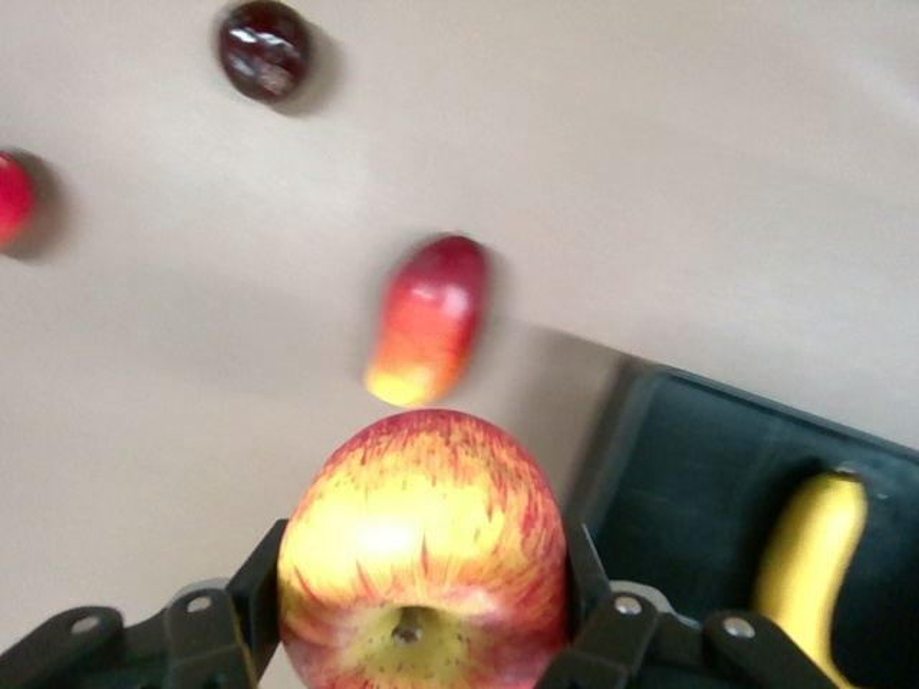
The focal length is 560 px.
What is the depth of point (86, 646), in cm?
9.8
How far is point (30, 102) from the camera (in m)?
0.40
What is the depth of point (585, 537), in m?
0.14
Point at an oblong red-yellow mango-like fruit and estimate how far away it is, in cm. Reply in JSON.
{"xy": [435, 294], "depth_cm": 33.9}
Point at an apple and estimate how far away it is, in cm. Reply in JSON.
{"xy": [422, 573], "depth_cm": 11.2}
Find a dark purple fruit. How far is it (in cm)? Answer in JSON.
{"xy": [263, 42], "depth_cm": 33.7}
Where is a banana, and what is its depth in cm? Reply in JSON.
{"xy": [809, 553], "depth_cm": 36.8}
